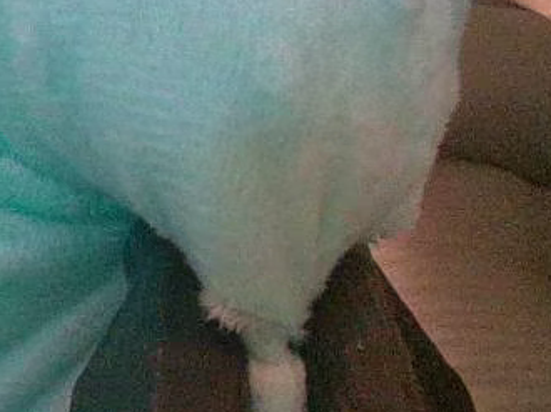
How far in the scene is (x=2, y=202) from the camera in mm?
87

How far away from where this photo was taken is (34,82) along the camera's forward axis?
7.0 cm

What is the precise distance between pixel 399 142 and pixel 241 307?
0.88 inches

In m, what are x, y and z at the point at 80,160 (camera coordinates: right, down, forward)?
(-0.021, -0.005, 0.074)

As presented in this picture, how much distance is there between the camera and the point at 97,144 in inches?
2.64

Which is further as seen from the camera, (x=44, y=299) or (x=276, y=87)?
(x=44, y=299)

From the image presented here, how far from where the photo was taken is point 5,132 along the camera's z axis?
3.23 inches

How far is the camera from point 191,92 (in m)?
0.058

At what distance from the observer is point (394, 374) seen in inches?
2.61

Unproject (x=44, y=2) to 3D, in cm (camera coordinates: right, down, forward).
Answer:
(-2.2, -2.0, 6.3)

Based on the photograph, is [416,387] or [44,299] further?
[44,299]

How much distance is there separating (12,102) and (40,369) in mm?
37

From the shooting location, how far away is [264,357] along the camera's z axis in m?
0.069

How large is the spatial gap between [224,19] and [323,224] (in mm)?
22

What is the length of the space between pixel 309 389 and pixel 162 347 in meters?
0.016

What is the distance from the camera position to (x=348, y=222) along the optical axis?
0.225ft

